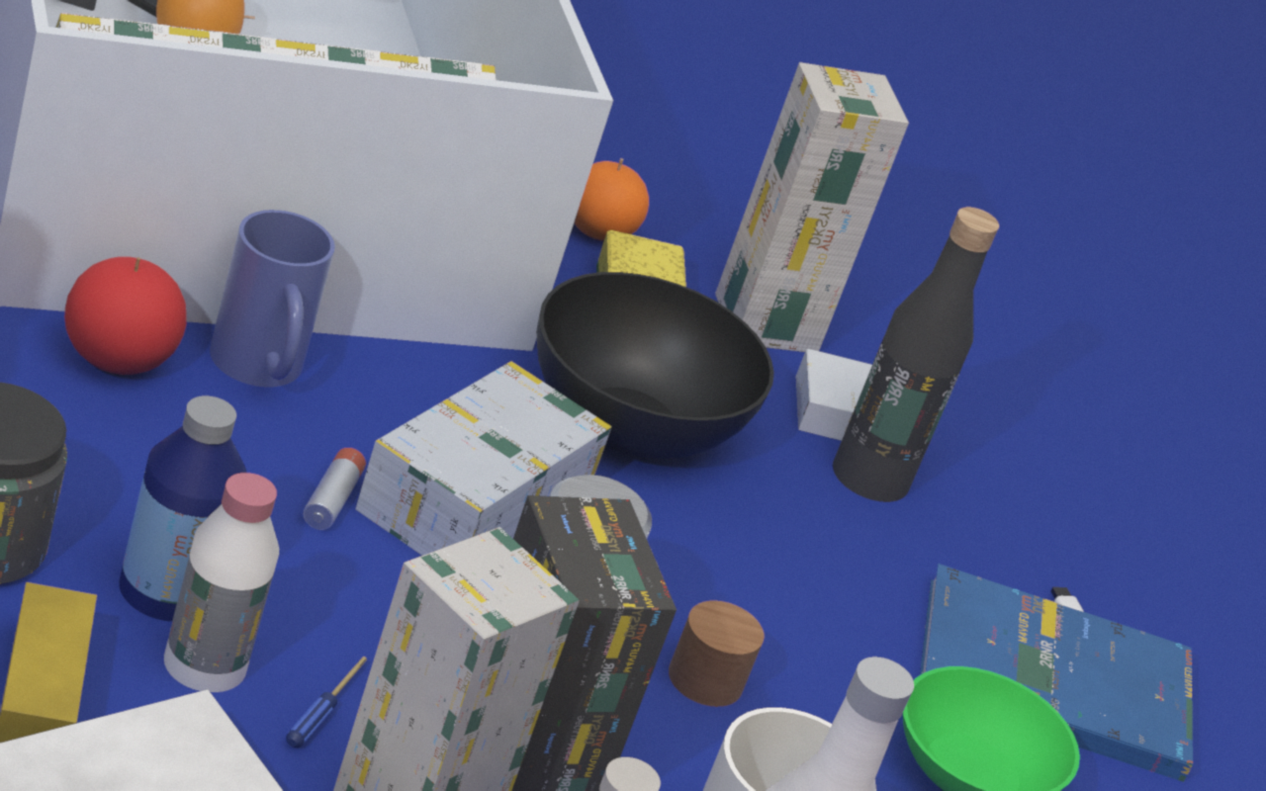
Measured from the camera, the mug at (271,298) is 195 centimeters away.
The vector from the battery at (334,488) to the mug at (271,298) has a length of 15 centimeters.
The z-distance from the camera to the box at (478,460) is 189 centimeters.
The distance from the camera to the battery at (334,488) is 189 centimeters.
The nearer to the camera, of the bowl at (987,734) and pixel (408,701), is pixel (408,701).
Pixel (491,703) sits 159 centimeters from the camera.
